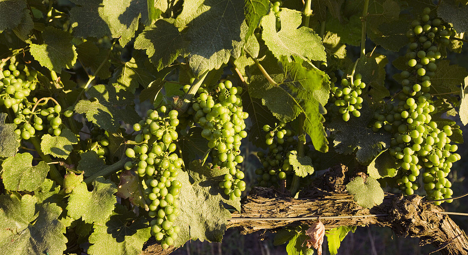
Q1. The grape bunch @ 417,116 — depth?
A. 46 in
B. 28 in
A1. B

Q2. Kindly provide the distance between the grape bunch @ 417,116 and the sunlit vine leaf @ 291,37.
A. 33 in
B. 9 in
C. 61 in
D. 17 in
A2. B

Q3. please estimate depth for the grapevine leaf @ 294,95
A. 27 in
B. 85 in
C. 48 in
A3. A

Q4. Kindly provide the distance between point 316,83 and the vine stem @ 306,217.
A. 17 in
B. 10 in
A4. B

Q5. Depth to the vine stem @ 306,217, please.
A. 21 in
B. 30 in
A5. B

